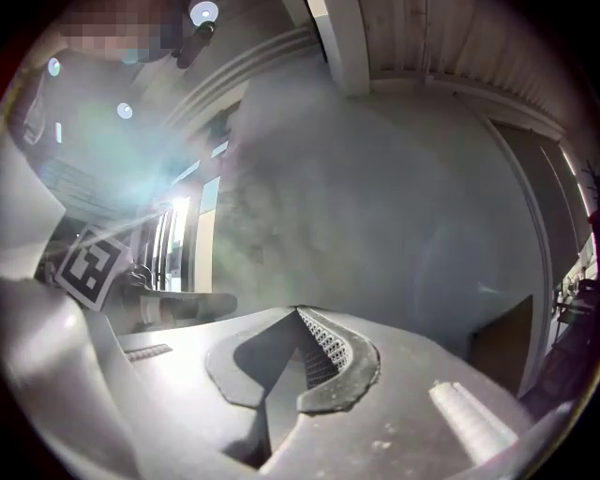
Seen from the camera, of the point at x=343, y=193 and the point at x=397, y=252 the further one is the point at x=343, y=193.
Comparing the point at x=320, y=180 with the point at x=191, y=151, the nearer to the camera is the point at x=320, y=180.
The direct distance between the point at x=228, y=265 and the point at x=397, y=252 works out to 93.4 cm.
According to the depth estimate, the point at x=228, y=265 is 83.6 cm from the camera.
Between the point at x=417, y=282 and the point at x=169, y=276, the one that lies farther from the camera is the point at x=169, y=276.
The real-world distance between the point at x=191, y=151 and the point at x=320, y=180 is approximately 294.3 cm.
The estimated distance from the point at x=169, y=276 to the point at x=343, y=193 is 239.4 cm.
